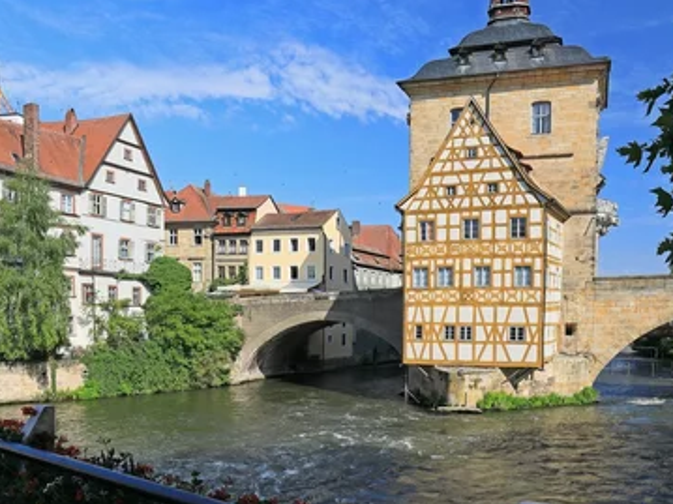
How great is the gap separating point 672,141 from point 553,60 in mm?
23300

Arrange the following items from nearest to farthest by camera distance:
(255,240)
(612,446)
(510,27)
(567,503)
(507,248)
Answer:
(567,503), (612,446), (507,248), (510,27), (255,240)

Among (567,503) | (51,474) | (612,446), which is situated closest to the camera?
(51,474)

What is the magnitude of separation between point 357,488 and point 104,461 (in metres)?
9.55

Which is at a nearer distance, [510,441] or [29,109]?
[510,441]

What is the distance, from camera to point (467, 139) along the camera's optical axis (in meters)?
22.3

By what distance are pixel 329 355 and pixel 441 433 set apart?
22.2 metres

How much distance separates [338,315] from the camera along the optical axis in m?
28.8

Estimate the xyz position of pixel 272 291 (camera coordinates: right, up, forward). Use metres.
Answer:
(-3.71, -2.32, 39.24)

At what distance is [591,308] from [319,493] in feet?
49.4

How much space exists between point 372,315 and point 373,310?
259mm

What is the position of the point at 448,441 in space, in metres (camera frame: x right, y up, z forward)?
(3.15, -5.24, 17.95)

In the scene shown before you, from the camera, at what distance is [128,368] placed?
91.8ft

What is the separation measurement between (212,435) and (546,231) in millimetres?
12454

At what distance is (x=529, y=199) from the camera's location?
21497 mm

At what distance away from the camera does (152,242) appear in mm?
33549

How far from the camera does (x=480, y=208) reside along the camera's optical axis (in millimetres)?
22270

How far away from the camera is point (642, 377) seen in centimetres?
3268

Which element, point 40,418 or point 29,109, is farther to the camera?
point 29,109

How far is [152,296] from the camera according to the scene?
3064cm

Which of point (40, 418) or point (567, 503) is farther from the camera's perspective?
point (567, 503)

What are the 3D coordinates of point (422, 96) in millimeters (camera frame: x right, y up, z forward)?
(3683, 6599, 27065)

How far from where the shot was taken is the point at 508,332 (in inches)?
861
